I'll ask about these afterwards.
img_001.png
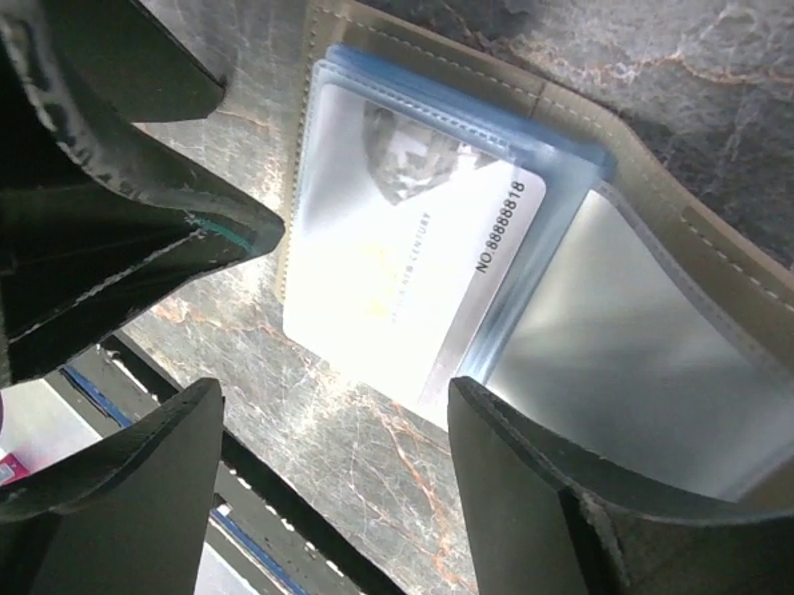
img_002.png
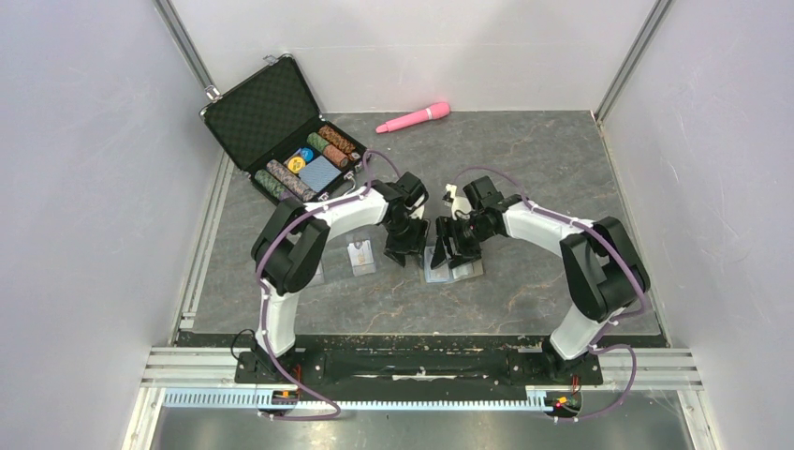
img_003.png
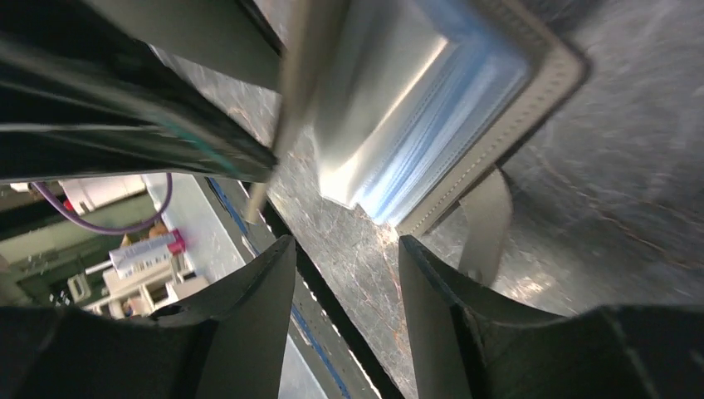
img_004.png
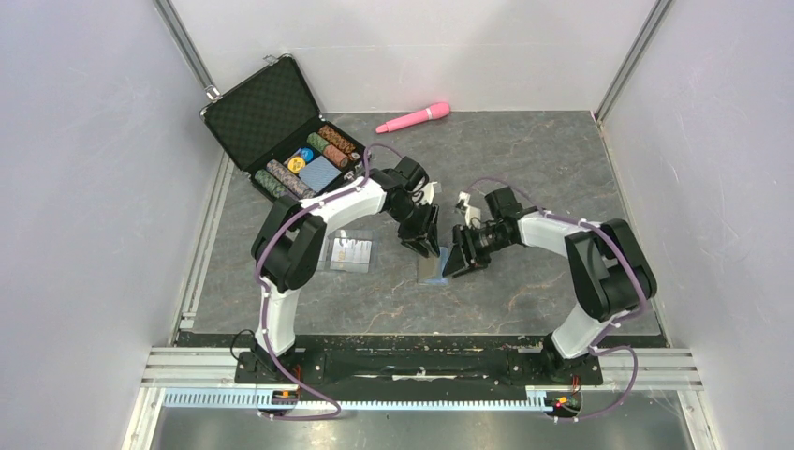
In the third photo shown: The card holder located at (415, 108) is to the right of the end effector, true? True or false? true
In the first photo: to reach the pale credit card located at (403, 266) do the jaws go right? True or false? true
